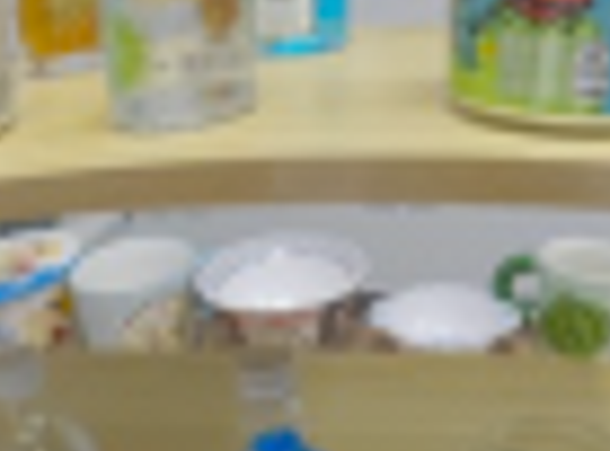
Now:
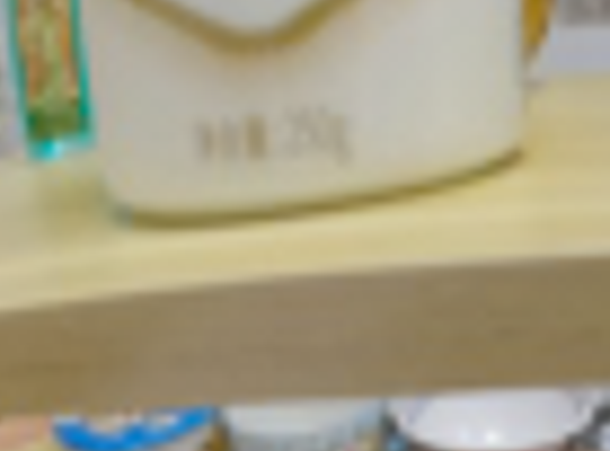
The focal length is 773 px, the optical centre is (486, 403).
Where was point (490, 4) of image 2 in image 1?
out of view
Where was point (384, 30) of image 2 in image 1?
out of view
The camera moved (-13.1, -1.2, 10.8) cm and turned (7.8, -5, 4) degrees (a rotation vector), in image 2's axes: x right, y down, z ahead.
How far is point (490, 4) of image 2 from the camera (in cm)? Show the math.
Match in image 1: out of view, so can't triangulate
Depth by eye ≈ 7.1 cm
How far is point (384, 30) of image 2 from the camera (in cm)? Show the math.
Match in image 1: out of view, so can't triangulate
Depth by eye ≈ 6.4 cm
